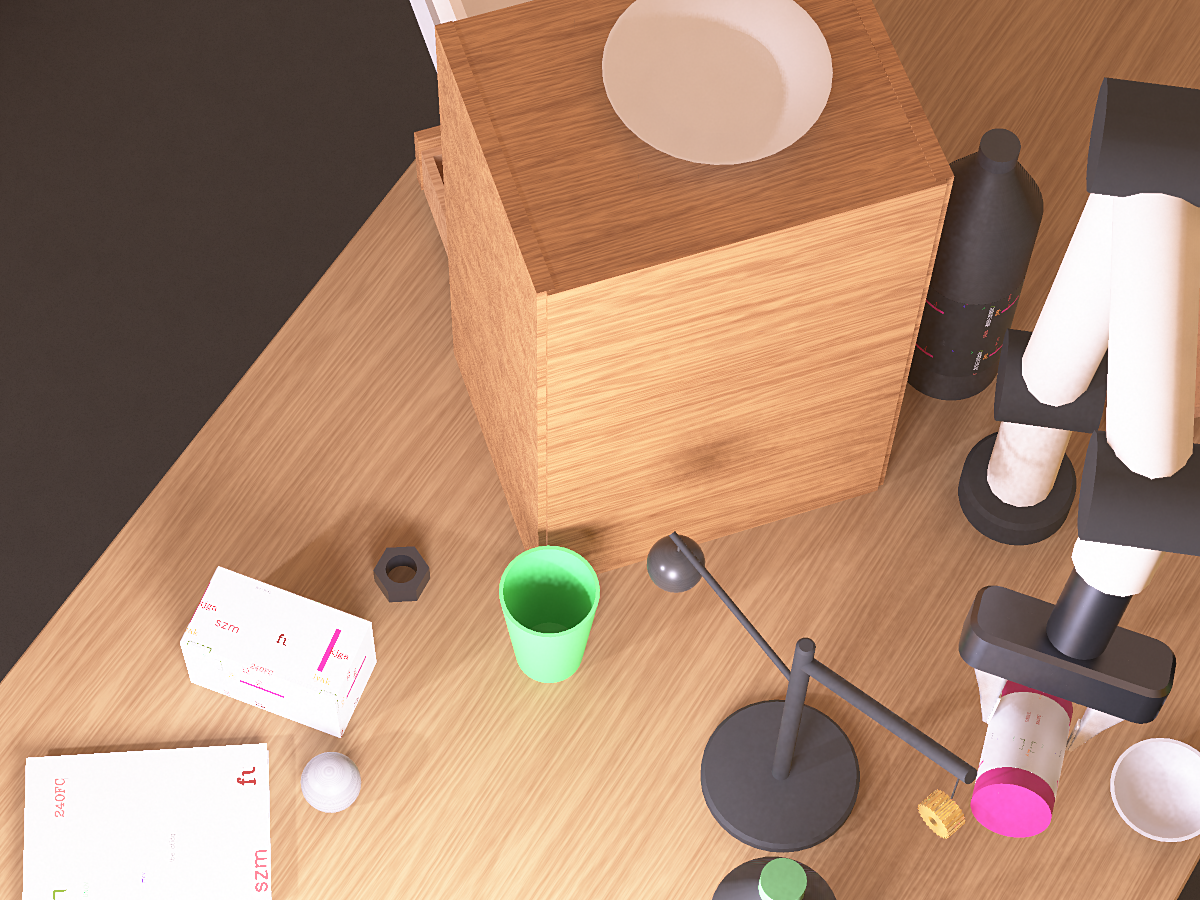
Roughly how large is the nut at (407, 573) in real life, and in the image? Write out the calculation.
Real size ≈ 4.3 cm
Edge pixels: (374, 575), (429, 572)
Size in pixels = sqrt((429 - 374)^2 + (575 - 572)^2) = 55 px
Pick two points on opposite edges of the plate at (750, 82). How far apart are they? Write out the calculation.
Real size ≈ 15.3 cm
Edge pixels: (604, 82), (831, 82)
Size in pixels = 831 - 604 = 227 px
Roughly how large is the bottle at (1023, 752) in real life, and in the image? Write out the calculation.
Real size ≈ 10.3 cm
Edge pixels: (1005, 835), (1038, 690)
Size in pixels = sqrt((1038 - 1005)^2 + (835 - 690)^2) = 149 px
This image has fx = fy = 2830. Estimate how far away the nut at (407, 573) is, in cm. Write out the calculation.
Distance = focal length * real size / size in pixels = 2830 * 4.3 / 55 = 221.3 cm
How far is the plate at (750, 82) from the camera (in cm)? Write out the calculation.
Distance = focal length * real size / size in pixels = 2830 * 15.3 / 227 = 190.7 cm
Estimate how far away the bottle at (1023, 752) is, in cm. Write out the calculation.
Distance = focal length * real size / size in pixels = 2830 * 10.3 / 149 = 195.6 cm
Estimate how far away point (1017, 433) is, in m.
2.166
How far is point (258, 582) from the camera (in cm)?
216.8
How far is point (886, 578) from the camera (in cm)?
226.5
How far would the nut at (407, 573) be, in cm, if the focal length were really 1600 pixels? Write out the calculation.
Distance = focal length * real size / size in pixels = 1600 * 4.3 / 55 = 125.1 cm
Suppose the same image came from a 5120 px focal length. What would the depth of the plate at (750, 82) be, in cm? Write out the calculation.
Distance = focal length * real size / size in pixels = 5120 * 15.3 / 227 = 345.1 cm
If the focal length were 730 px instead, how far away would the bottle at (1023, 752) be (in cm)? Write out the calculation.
Distance = focal length * real size / size in pixels = 730 * 10.3 / 149 = 50.5 cm
